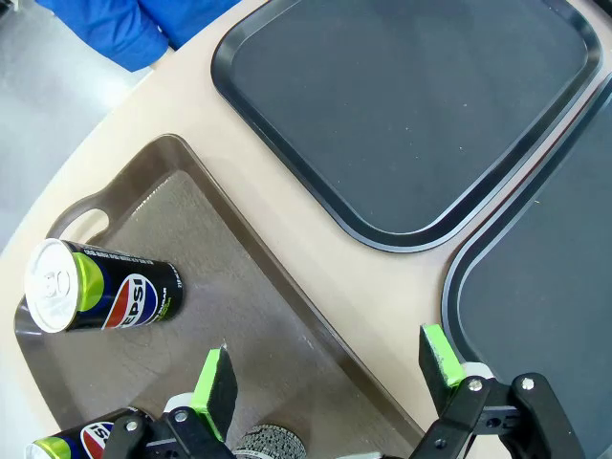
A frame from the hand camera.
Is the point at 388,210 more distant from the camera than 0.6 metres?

No.

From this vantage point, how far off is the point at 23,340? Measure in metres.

0.26 metres.

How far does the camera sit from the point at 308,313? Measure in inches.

9 inches.

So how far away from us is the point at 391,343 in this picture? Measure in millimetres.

229 millimetres.

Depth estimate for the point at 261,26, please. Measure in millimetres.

282 millimetres.

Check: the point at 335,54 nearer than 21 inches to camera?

Yes.

